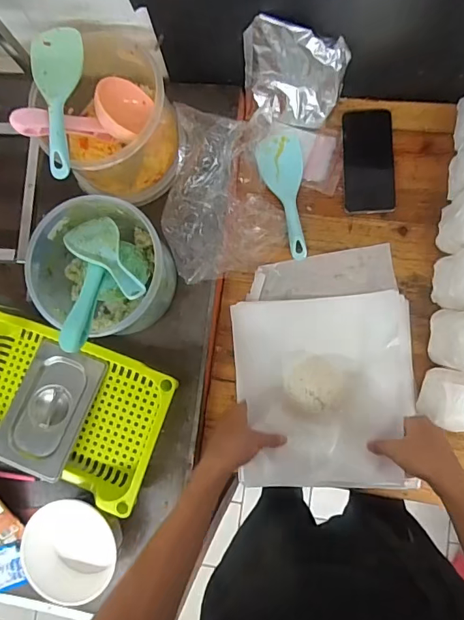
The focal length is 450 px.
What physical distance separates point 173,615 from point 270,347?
1.183 feet

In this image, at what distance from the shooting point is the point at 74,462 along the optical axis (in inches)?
24.82

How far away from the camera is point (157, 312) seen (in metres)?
0.621

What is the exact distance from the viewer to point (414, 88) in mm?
654

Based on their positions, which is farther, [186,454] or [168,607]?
[186,454]

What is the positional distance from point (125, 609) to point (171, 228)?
1.460 ft

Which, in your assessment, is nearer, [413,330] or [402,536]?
[402,536]

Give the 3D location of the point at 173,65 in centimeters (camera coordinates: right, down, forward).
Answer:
(-8.5, -35.4, 66.1)

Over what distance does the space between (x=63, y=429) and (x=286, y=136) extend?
55.1 cm

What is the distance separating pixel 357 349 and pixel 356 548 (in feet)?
0.868

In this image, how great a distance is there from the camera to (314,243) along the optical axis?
693 mm

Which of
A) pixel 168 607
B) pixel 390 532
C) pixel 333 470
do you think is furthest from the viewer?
pixel 333 470

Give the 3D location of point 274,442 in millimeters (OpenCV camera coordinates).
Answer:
(58, 182, 613)

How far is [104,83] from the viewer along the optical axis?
59.8 centimetres

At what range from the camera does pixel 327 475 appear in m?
0.645

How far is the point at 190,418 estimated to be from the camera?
0.630 m

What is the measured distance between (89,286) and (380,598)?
452 mm

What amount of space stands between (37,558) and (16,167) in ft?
1.876

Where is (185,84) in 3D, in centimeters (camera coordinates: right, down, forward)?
(-6.9, -33.4, 67.5)

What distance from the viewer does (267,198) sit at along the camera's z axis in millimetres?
691

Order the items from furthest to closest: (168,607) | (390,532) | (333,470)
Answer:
(333,470), (390,532), (168,607)

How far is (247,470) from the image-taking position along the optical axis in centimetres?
64.1

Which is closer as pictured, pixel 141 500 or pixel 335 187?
pixel 141 500
